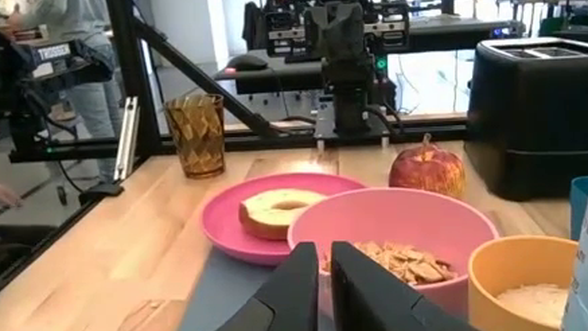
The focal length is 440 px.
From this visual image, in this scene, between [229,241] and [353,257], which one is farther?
[229,241]

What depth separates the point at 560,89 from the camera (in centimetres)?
47.2

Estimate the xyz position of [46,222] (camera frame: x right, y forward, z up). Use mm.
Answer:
(-352, 605, -81)

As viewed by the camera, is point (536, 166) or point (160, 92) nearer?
point (536, 166)

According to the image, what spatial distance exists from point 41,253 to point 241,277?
24.8cm

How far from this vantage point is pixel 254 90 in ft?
3.977

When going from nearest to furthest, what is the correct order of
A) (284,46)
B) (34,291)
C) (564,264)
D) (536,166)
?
(564,264), (34,291), (536,166), (284,46)

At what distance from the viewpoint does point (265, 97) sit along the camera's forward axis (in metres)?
1.230

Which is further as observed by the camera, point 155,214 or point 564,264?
point 155,214

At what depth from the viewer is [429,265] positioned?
34.1cm

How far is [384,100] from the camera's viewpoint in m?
0.768

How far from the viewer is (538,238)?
0.239 m

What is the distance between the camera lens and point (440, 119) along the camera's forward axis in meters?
0.801

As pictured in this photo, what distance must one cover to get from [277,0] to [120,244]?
1.211ft

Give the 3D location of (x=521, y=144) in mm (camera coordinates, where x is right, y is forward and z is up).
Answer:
(258, 500, 23)

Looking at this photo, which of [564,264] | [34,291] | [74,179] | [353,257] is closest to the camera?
[353,257]

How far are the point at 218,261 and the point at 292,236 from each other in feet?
0.382

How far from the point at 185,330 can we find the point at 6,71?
0.638m

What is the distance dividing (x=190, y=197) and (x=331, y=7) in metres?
0.308

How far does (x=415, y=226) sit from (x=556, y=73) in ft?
0.803

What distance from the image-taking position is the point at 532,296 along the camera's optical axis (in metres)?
0.233

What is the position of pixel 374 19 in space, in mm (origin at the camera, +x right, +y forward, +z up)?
(101, 558, 183)

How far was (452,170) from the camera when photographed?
42.2 centimetres
